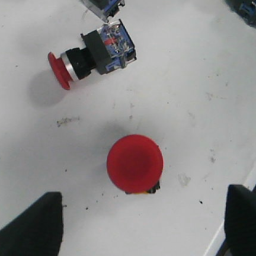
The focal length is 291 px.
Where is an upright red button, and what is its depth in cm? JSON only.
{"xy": [135, 164], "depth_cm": 19.2}
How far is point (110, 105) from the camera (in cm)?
30.2
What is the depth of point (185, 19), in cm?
31.7
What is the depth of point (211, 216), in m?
0.278
